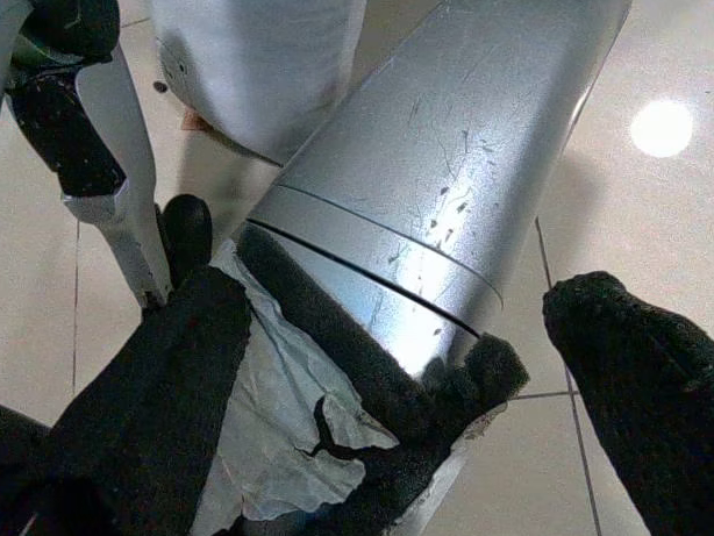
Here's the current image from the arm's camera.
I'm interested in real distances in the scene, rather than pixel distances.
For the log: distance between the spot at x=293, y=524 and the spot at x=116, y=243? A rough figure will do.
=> approximately 441mm
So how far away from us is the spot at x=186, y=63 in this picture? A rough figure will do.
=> approximately 451mm
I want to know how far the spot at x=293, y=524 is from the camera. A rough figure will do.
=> approximately 92mm
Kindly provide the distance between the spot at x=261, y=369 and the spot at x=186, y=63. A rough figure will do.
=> approximately 437mm
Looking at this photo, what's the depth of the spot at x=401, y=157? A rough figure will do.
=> approximately 119mm
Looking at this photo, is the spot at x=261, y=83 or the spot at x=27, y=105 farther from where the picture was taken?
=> the spot at x=261, y=83
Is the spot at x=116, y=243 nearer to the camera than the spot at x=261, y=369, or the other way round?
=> the spot at x=261, y=369
